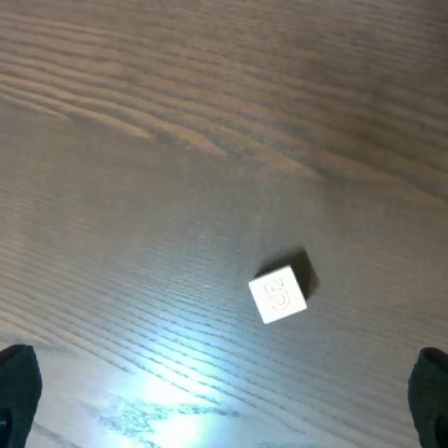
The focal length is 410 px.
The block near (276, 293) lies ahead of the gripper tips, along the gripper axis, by 0.15 m.
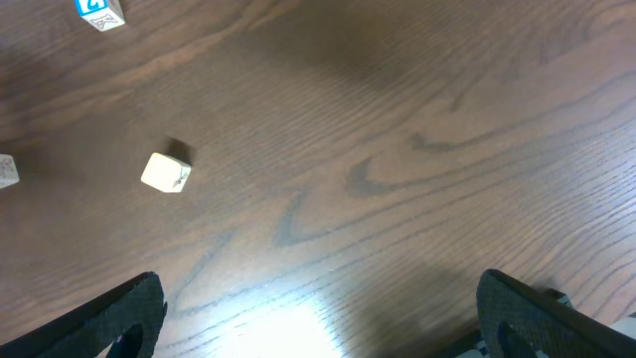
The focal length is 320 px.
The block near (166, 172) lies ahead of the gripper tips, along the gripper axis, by 0.21 m.
